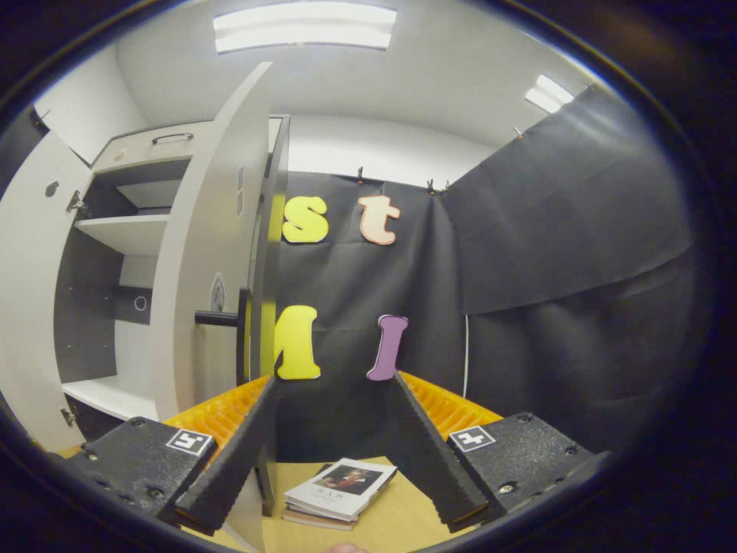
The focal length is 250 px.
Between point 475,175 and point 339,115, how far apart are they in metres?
1.033

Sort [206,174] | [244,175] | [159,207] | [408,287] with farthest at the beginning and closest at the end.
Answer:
[408,287] → [159,207] → [244,175] → [206,174]

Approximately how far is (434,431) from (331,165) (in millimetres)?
1223

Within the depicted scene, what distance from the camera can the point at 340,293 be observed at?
844 mm

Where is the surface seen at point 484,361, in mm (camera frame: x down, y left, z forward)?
(337, -434, 770)

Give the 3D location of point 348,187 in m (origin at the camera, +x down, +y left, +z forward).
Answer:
(-0.451, 0.075, 1.032)

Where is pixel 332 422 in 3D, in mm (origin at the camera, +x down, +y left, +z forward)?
(605, 106, 746)

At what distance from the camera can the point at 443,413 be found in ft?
0.306

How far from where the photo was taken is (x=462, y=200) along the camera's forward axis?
37.90 inches

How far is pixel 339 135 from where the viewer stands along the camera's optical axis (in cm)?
119.0

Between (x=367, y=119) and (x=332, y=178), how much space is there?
2.606 feet

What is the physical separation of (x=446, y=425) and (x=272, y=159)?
485mm

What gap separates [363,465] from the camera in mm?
522

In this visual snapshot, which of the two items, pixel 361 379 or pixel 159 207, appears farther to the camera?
pixel 361 379

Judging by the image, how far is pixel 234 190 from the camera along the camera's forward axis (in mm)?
185

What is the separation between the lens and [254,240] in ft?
1.102

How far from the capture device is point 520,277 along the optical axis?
2.231ft

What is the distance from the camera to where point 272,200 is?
354 millimetres

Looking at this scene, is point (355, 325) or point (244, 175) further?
point (355, 325)

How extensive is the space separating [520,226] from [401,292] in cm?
50.8

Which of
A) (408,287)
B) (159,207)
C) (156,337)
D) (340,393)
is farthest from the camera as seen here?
(408,287)

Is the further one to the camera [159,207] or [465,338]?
[465,338]

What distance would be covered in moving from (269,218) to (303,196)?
66.4 cm
